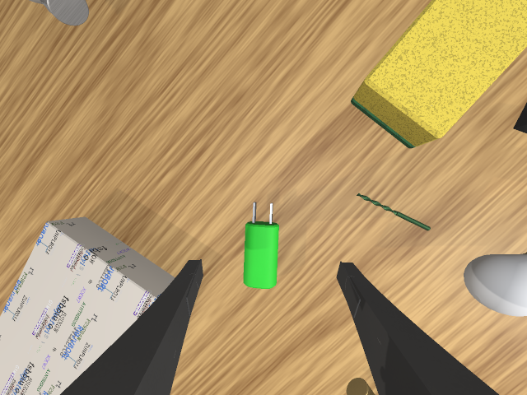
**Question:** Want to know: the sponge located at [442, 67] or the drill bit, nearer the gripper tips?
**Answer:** The drill bit is the closer one.

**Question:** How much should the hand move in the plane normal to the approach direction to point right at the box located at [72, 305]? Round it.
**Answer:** Move 0.15 metres to the left and 0.04 metres down to align with the box located at [72, 305].

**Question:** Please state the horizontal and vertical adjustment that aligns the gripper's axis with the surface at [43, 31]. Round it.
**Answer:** Adjust 0.20 metres to the left and 0.15 metres up.

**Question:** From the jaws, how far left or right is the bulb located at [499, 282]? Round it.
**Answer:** Approximately 0.13 metres to the right.

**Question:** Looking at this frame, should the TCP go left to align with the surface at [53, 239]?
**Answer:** Yes

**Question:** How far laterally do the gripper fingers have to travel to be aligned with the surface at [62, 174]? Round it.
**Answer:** 0.19 metres to the left, approximately.

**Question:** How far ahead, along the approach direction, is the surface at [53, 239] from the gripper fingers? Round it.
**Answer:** Looks like 0.03 metres.

